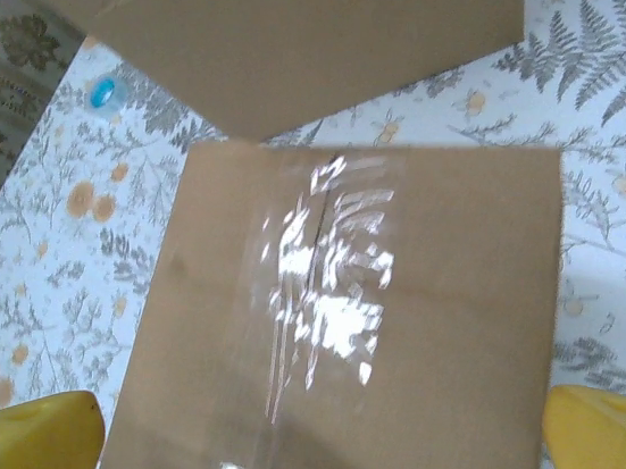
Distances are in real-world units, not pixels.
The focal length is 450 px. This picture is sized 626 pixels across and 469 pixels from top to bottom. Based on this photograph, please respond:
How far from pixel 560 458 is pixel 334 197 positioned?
8.8cm

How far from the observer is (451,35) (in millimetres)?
289

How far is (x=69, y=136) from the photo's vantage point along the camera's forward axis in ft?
1.64

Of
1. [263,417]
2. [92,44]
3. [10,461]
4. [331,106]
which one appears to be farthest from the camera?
[92,44]

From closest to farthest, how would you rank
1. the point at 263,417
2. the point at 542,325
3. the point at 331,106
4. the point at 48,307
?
the point at 542,325 < the point at 263,417 < the point at 331,106 < the point at 48,307

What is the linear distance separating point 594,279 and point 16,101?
66.6cm

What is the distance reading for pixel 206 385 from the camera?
0.14m

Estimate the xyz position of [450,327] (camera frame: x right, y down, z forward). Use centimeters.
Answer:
(3.5, 2.4, 11.3)

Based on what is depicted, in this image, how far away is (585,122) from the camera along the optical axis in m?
0.27

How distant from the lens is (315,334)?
13.0cm

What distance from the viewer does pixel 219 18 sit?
248mm

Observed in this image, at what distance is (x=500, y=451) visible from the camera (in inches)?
3.99

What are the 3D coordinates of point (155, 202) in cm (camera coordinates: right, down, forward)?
(-14.6, -2.9, 41.2)

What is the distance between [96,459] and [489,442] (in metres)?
0.09

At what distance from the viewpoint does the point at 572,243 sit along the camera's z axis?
25.7 centimetres

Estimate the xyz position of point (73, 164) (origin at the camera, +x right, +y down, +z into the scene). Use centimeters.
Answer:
(-26.0, -7.6, 48.2)

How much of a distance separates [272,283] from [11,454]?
0.08 metres

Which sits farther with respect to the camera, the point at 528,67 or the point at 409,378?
the point at 528,67

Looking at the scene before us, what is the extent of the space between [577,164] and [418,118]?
0.357ft

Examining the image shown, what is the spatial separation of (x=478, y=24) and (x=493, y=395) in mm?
256

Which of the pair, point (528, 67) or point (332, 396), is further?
point (528, 67)

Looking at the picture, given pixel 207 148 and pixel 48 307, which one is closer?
pixel 207 148

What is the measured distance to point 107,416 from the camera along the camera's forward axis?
36.6 centimetres
